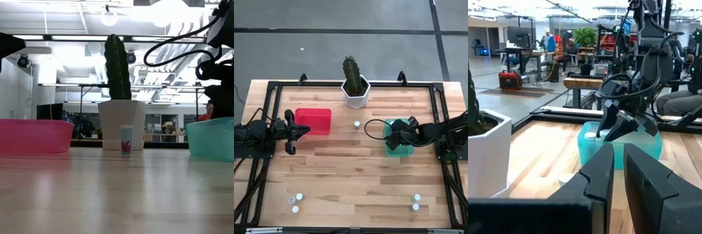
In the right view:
**Question:** Estimate the distance between the camera and pixel <534, 155>. [cm]
**Answer:** About 56.1cm

**Question:** quick q: pixel <600, 129> farther from cam than pixel <573, 116>? (Y/N)
**Answer:** N

**Question:** Which has the larger depth value, pixel <619, 187> or pixel <486, 80>?
**Answer:** Pixel <486, 80>

**Question:** Which one's further back, pixel <646, 121> or pixel <485, 14>?
**Answer:** Pixel <485, 14>

